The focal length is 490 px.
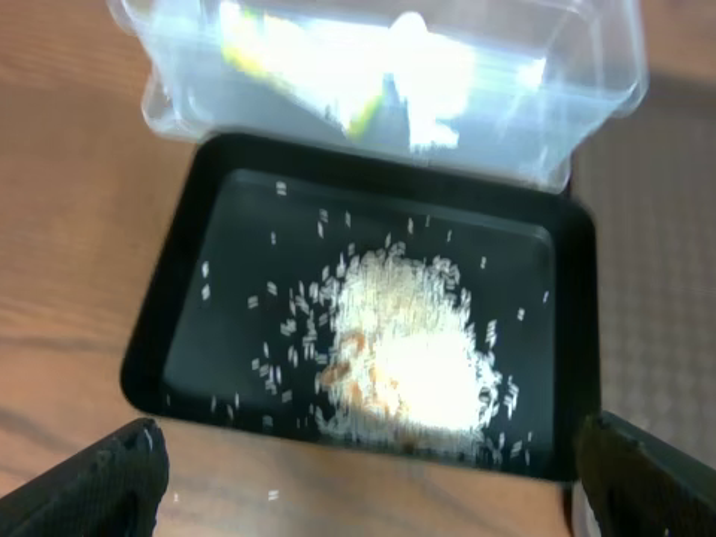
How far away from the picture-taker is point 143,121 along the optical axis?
0.364 m

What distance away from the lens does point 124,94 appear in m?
0.371

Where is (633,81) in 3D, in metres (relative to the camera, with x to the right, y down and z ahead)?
(0.164, -0.112, 0.283)

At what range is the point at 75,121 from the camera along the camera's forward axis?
0.359m

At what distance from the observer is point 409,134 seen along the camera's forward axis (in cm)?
33.9

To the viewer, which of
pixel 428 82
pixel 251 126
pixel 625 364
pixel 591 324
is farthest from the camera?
pixel 251 126

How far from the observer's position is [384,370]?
305mm

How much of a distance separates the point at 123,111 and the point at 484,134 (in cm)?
26.7

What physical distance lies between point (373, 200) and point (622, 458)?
0.941ft

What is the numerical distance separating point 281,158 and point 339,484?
215 millimetres

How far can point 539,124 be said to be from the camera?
0.307 m

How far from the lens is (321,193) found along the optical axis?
351 millimetres

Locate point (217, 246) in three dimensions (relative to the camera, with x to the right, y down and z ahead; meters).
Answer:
(-0.095, -0.015, 0.330)

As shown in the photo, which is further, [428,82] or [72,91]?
[72,91]

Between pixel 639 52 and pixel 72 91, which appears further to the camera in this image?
pixel 72 91

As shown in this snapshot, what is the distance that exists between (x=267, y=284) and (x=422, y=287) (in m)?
0.104

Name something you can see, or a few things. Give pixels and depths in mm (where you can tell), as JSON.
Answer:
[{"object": "black tray", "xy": [170, 322], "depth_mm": 304}, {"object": "clear tub", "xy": [588, 90]}]

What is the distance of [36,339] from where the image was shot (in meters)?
0.301
